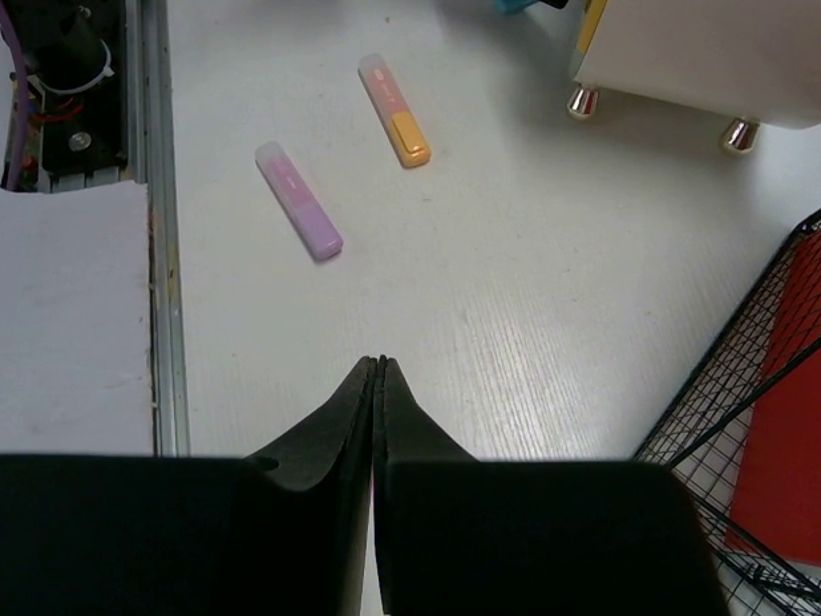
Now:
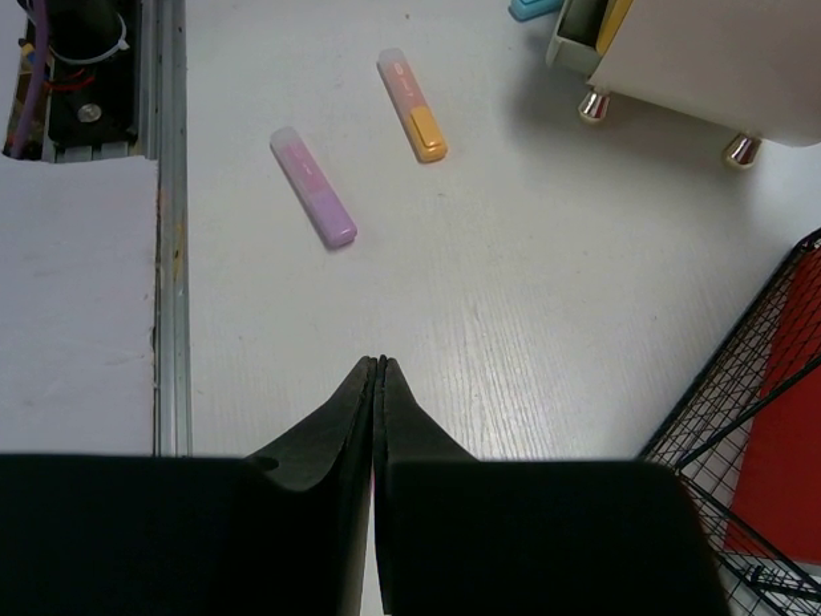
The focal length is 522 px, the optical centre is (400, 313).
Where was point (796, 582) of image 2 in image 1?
[795, 582]
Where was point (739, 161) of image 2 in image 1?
[737, 146]
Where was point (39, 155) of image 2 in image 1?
[34, 187]
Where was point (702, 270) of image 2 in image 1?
[696, 261]
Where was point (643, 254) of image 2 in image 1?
[635, 248]
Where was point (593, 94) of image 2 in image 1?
[580, 91]
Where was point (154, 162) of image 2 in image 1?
[144, 186]
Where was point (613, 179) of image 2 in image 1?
[601, 173]
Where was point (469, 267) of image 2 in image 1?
[457, 272]
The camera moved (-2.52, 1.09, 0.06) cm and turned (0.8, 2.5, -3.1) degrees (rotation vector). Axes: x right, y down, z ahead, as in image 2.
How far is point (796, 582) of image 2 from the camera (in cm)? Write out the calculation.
Same point in image 1: (795, 582)
Lens distortion: small
With the camera's turn undone = (795, 582) rotated by (-0.8, -2.5, 3.1) degrees = (748, 603)
Parallax in x = 748 - 796 = -48 px
Pixels from centre = 748 - 400 = 348 px
Depth = (focal length × move right - pixels from centre × move ahead) / parallax = (522 × (-2.52) - 348 × 0.06) / (-48) = (-1315.44 - 20.88) / (-48) = -1336.32 / (-48) = 27.8 cm
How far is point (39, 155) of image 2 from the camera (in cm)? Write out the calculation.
Same point in image 1: (34, 187)
Lens distortion: small
With the camera's turn undone = (34, 187) rotated by (-0.8, -2.5, 3.1) degrees = (8, 170)
Parallax in x = 8 - 39 = -31 px
Pixels from centre = 8 - 400 = -392 px
Depth = (focal length × move right - pixels from centre × move ahead) / parallax = (522 × (-2.52) - (-392) × 0.06) / (-31) = (-1315.44 - (-23.52)) / (-31) = -1291.92 / (-31) = 41.7 cm
